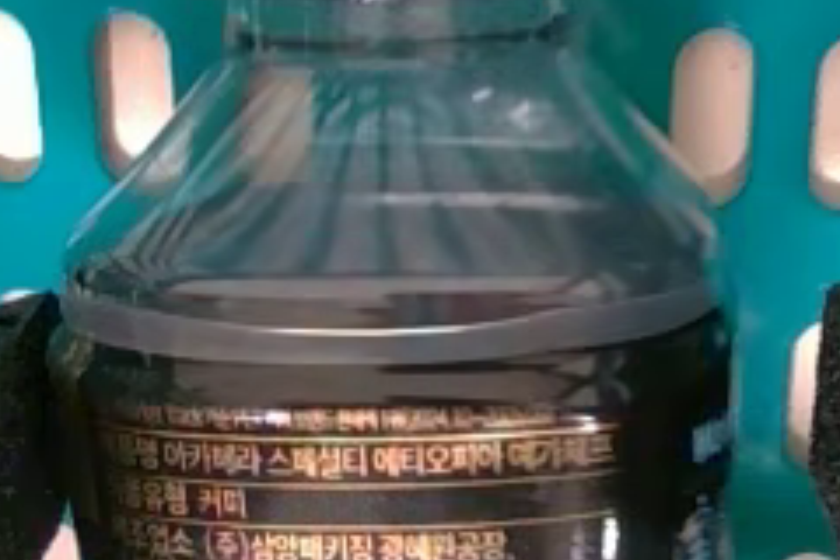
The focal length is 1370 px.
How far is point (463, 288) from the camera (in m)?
0.115
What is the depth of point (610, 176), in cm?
12.4
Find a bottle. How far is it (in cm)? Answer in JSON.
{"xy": [393, 351], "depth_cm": 11.3}
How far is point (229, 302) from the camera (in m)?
0.116
